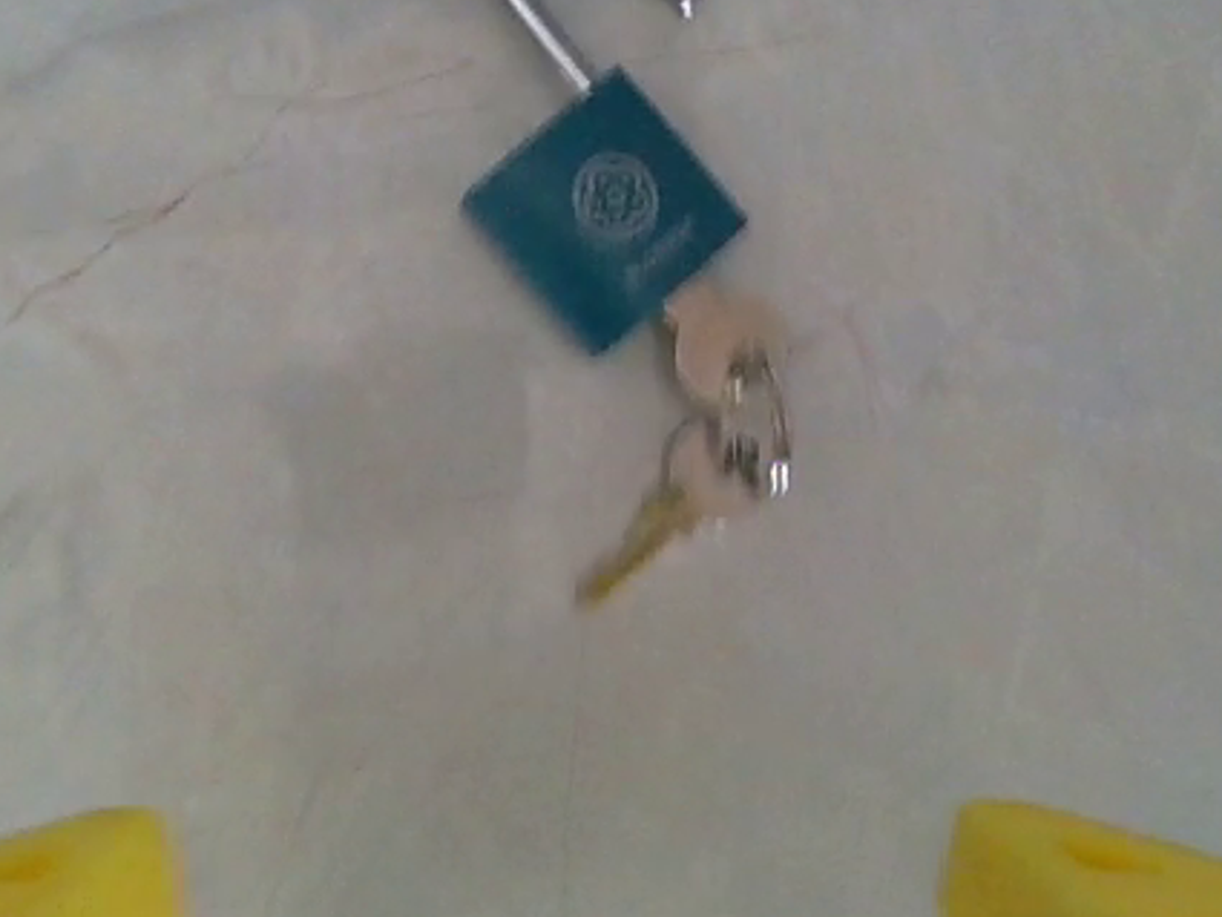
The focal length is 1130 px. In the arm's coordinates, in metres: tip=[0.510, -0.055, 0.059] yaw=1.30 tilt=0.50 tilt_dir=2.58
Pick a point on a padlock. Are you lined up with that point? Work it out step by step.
Padlock: pixel (605, 214)
Going straight down, the gripper lands at: (496, 734)
Gap right in the picture: about 0.012 m
Gap up in the picture: about 0.061 m
Picture right, in the arm's axes = (cos(yaw), sin(yaw)) = (cos(1.30), sin(1.30)) = (0.267, 0.964)
Picture up, in the arm's axes = (-sin(yaw), cos(yaw)) = (-0.964, 0.267)
Move = gap right * picture right + gap up * picture up = 0.012 * (0.267, 0.964) + 0.061 * (-0.964, 0.267) = (-0.056, 0.028) m
New position = tip + move = (0.510, -0.055) + (-0.056, 0.028) = (0.454, -0.027) m
Length of the move = sqrt((-0.056)^2 + 0.028^2) = 0.063 m
Lined up (within 0.02 m)? 0.063 >= 0.02, so no
